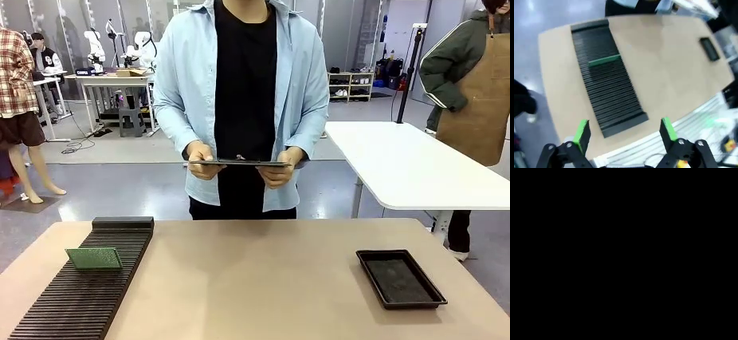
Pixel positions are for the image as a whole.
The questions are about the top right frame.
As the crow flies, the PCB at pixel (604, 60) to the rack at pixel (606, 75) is 2.2 in.
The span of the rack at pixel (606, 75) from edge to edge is 6.7 in.
